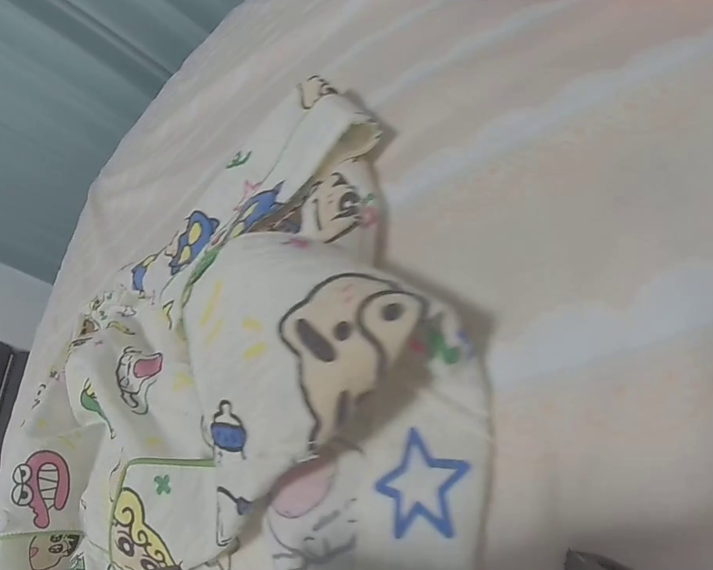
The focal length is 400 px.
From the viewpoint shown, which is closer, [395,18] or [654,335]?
[654,335]

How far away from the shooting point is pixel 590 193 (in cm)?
9.8

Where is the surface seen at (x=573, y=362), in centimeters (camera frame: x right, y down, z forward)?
(4.8, 1.6, 8.1)

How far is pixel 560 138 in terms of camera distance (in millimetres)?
112

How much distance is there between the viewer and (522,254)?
0.10 meters

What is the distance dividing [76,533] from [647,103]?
1.199 feet

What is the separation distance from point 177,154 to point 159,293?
0.943ft

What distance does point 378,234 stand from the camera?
142 mm

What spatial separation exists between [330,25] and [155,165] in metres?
0.32

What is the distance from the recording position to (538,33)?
0.472 feet

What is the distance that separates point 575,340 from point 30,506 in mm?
309

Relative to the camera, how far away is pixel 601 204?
0.310ft

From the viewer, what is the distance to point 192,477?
133mm

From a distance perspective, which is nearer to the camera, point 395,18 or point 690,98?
point 690,98

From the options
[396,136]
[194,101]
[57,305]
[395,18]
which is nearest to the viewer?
[396,136]

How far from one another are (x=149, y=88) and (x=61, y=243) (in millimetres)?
1139

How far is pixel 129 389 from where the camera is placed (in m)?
0.19

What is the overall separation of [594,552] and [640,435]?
0.082 feet

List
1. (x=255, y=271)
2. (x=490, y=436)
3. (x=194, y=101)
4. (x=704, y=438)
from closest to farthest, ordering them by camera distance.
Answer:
(x=704, y=438) → (x=490, y=436) → (x=255, y=271) → (x=194, y=101)

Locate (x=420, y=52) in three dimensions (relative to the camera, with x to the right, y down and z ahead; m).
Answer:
(0.031, -0.116, 0.191)

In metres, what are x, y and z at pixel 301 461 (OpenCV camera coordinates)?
(-0.014, 0.045, 0.096)

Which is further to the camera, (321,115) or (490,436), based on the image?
(321,115)

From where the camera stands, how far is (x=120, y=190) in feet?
2.15
